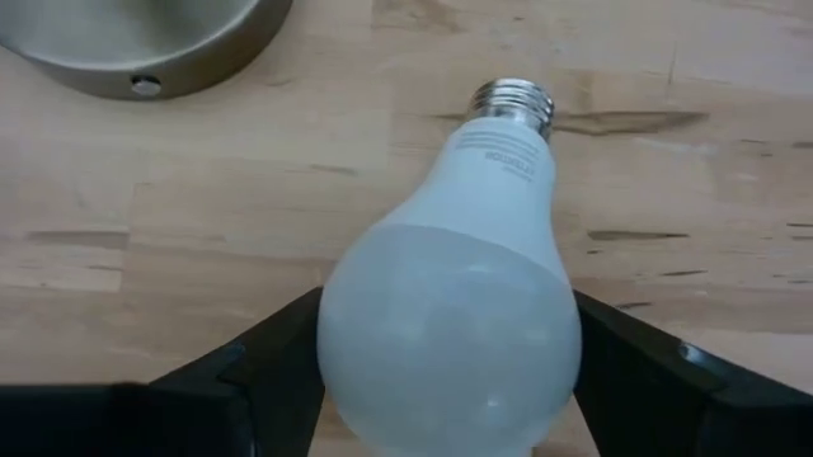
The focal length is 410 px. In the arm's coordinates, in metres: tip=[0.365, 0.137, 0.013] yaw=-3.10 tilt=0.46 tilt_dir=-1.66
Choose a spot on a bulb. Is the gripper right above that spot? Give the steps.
Bulb: pixel (450, 330)
Where the gripper would land: (448, 301)
Offset right in the picture ≈ -0.006 m
Offset up in the picture ≈ -0.002 m
Picture right, in the arm's axes = (cos(yaw), sin(yaw)) = (cos(-3.10), sin(-3.10)) = (-0.999, -0.042)
Picture up, in the arm's axes = (-sin(yaw), cos(yaw)) = (0.042, -0.999)
Move = offset right · picture right + offset up · picture up = -0.006 · (-0.999, -0.042) + (-0.002) · (0.042, -0.999) = (0.006, 0.002) m
Goal = tip + move = (0.365, 0.137) + (0.006, 0.002) = (0.371, 0.139) m
Distance to move = √(0.006² + 0.002²) = 0.006 m
Lined up (within 0.02 m)? 0.006 < 0.02, so yes
